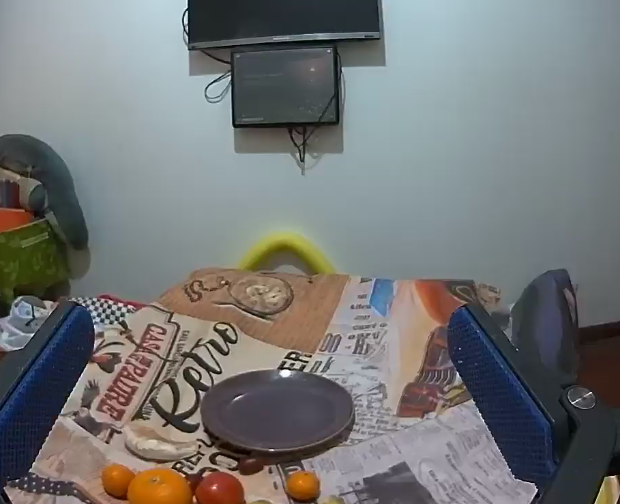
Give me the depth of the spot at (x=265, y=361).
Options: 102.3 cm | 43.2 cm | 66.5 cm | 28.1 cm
66.5 cm
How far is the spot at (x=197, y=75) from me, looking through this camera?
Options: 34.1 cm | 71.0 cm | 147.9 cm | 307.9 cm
147.9 cm
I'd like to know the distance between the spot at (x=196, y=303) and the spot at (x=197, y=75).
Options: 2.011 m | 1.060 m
1.060 m
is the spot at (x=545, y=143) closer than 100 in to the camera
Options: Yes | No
Yes
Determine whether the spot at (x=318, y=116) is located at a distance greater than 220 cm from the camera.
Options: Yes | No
No
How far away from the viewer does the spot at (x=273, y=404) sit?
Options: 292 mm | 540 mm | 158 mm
540 mm
